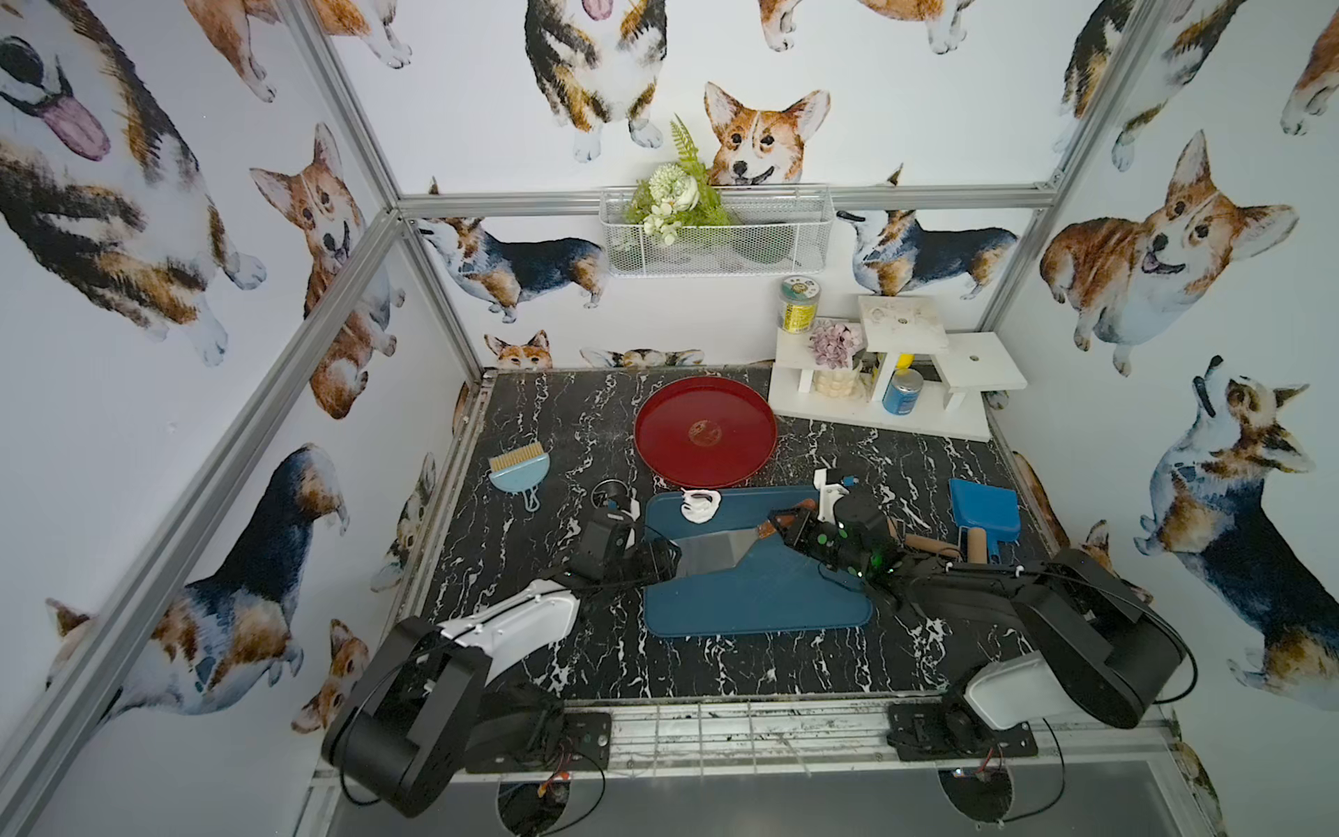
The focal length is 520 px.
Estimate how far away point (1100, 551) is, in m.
0.892
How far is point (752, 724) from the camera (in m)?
0.769
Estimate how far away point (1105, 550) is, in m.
0.883
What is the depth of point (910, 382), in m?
1.096
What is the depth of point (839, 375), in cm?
111.3
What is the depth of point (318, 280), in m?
0.757
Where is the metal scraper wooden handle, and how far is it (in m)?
(699, 555), 0.888 m
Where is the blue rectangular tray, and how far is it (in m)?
(773, 589), 0.895 m
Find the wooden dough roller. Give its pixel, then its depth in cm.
(977, 536), 93.6 cm
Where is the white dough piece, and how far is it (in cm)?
(699, 506), 98.8 cm
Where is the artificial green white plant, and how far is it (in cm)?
(674, 194), 80.1 cm
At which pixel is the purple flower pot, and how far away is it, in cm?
(838, 347), 96.7 cm
